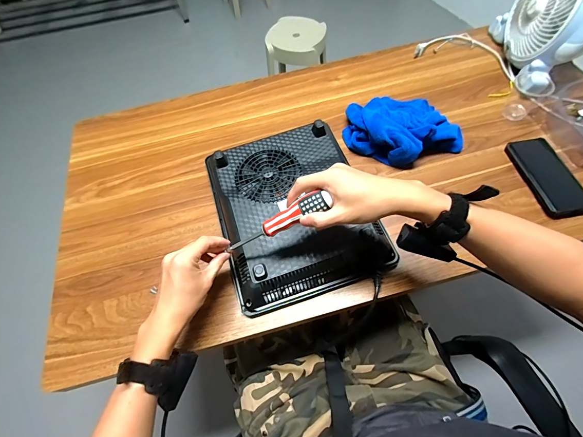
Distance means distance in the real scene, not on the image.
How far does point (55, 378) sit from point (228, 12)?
2.60m

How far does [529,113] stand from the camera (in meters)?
0.66

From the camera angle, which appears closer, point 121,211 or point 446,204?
point 446,204

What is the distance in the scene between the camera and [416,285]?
49.2 centimetres

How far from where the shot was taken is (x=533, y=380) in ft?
1.62

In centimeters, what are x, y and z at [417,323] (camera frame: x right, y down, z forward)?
(26.7, 22.3, 63.3)

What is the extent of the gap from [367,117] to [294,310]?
389 millimetres

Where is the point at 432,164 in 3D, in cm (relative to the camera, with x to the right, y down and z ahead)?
(28.1, -10.8, 59.8)

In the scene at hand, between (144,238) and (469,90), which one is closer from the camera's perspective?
(144,238)

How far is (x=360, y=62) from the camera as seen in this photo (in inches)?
30.52

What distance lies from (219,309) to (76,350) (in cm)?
23.3

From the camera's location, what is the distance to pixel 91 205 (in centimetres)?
61.1

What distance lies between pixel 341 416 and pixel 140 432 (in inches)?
13.22

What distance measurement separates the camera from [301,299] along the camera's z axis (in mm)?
494

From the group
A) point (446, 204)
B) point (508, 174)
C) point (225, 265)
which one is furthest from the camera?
point (508, 174)

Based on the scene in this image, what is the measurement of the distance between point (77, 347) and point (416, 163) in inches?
27.25

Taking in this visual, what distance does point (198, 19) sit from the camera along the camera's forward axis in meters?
2.34

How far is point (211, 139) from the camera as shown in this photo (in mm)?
674

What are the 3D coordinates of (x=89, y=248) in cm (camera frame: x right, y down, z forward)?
(-38.1, 5.7, 56.1)

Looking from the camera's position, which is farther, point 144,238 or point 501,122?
point 501,122

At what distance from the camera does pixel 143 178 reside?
2.094ft

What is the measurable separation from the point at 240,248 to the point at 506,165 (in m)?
0.55

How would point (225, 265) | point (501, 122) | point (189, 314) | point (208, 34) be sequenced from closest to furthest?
point (189, 314), point (225, 265), point (501, 122), point (208, 34)
